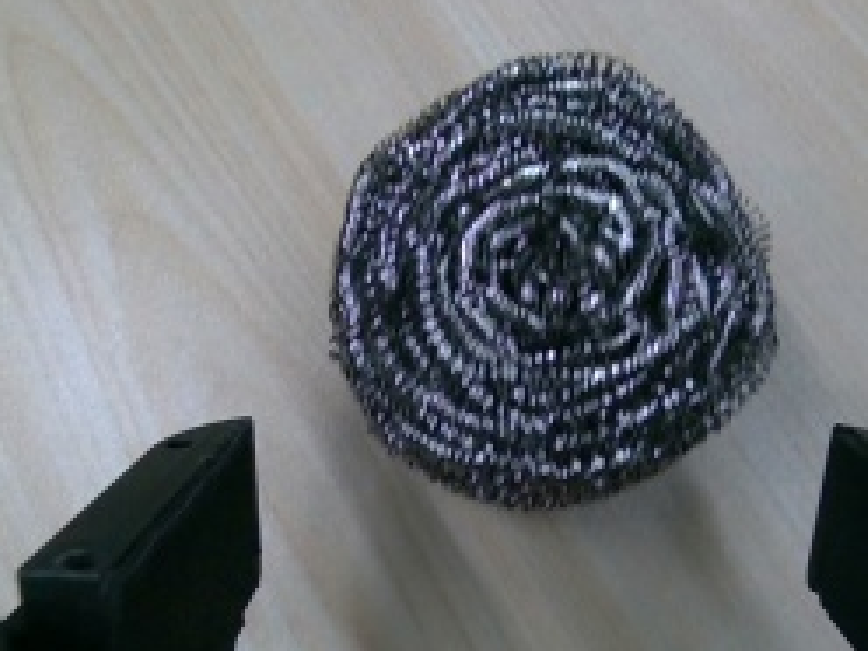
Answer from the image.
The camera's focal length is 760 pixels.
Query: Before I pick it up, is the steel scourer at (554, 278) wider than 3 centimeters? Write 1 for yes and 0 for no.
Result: 1
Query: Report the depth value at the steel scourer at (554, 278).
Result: 9.2 centimeters
